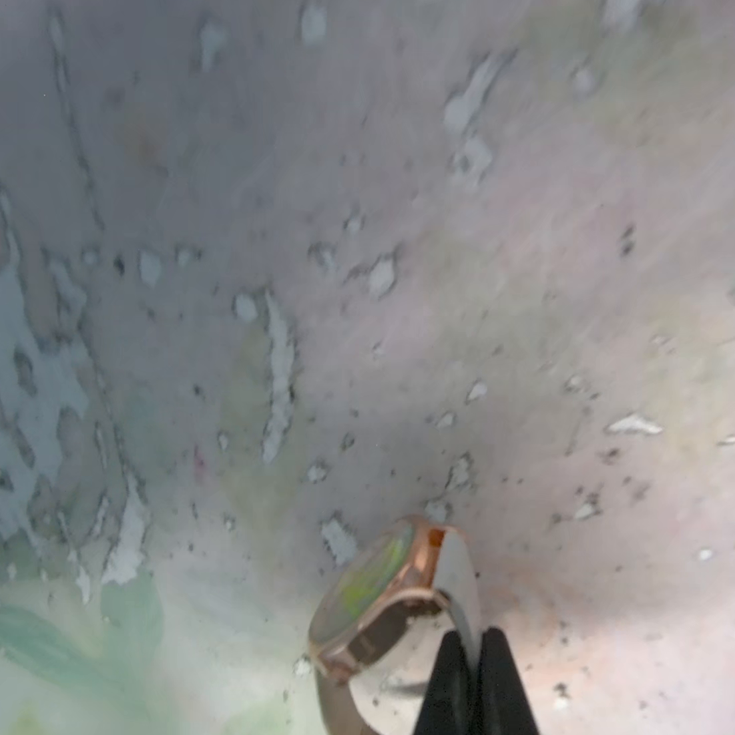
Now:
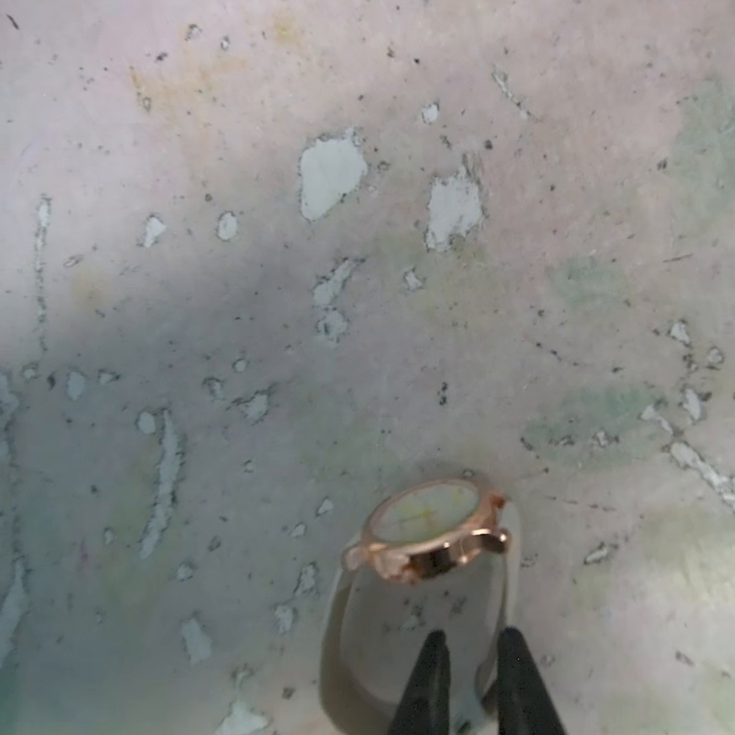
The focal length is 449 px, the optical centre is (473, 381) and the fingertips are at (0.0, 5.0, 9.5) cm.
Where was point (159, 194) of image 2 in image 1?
out of view
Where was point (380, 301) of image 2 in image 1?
[538, 116]
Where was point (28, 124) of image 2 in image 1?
out of view
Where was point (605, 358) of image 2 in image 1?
out of view
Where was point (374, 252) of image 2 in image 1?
[527, 40]
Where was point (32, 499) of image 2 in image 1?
[128, 406]
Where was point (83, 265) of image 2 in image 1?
[125, 105]
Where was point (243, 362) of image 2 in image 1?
[357, 219]
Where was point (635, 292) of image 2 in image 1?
out of view
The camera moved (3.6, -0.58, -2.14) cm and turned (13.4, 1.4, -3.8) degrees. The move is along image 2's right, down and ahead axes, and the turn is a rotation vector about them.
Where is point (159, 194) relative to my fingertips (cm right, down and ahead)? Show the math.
Same point in image 1: out of view, so can't triangulate
Depth by eye ~ 12.3 cm
Right of the camera ~ -8.6 cm
Down from the camera ~ -4.8 cm
Offset = (right, down, depth) - fingertips = (-8.6, -4.8, 12.3) - (0.0, 5.0, 9.5) = (-8.6, -9.8, 2.8) cm
Between the fingers? no
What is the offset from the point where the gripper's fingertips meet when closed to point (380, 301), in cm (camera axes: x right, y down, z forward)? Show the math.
Same point in image 1: (538, 116)
Lens distortion: small
Corrected for the turn = (538, 116) rotated by (-13.4, -1.4, 3.8) degrees = (533, 247)
Parallax in x = 533 - 380 = 153 px
Pixels from centre = 533 - 473 = 60 px
Depth = (focal length * move right - pixels from centre * move ahead) / parallax = (449 * 3.6 - 60 * (-2.14)) / 153 = (1616.4 - (-128.4)) / 153 = 1744.8 / 153 = 11.4 cm
Right of the camera = (x - centre x) * depth / focal length = (380 - 473) * 11.4 / 449 = -2.4 cm
Down from the camera = (y - centre y) * depth / focal length = (301 - 381) * 11.4 / 449 = -2.0 cm
Offset = (right, down, depth) - fingertips = (-2.4, -2.0, 11.4) - (0.0, 5.0, 9.5) = (-2.4, -7.0, 1.9) cm
Between the fingers? no
